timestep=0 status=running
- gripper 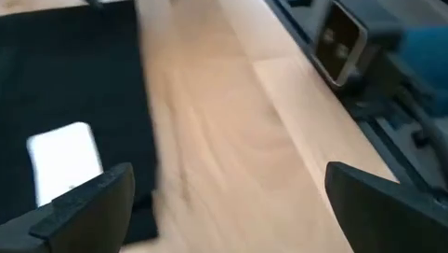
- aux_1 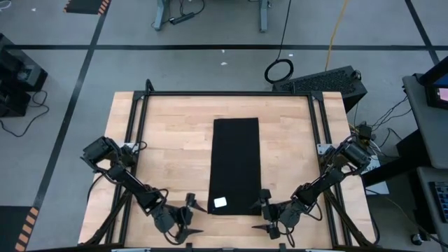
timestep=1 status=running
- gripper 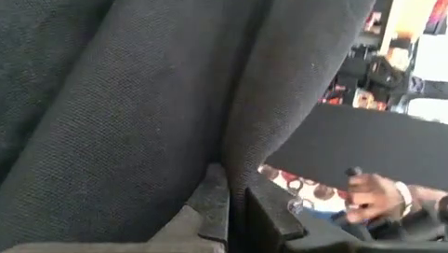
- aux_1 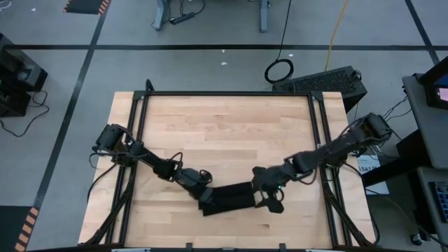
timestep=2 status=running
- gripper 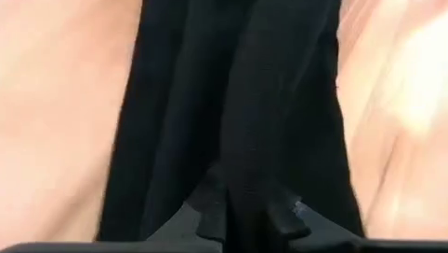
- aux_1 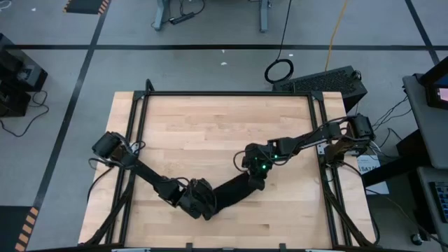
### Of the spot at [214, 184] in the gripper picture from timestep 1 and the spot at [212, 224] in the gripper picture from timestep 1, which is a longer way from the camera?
spot at [214, 184] in the gripper picture from timestep 1

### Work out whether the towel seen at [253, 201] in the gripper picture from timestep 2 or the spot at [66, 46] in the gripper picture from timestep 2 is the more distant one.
spot at [66, 46] in the gripper picture from timestep 2

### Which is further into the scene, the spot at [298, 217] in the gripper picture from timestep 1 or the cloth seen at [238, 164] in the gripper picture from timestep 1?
cloth seen at [238, 164] in the gripper picture from timestep 1

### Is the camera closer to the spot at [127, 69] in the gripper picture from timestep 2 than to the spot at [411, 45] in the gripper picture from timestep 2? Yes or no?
yes

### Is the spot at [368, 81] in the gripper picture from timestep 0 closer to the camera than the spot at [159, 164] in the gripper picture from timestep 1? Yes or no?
no

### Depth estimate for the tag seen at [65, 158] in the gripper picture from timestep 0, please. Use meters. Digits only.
0.180

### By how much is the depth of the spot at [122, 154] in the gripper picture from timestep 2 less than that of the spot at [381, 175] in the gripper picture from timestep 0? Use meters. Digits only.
0.070

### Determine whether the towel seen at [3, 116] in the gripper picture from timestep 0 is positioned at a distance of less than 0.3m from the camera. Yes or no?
yes

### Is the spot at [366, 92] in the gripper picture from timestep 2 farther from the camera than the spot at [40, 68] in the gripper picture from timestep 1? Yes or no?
yes

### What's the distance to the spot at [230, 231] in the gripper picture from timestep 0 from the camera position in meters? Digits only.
0.160

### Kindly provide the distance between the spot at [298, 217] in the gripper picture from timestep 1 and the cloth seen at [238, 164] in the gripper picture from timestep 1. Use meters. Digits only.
0.037

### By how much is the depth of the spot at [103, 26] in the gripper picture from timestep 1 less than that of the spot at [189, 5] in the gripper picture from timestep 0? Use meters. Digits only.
0.230

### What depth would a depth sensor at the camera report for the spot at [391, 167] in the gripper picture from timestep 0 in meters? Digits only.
0.182

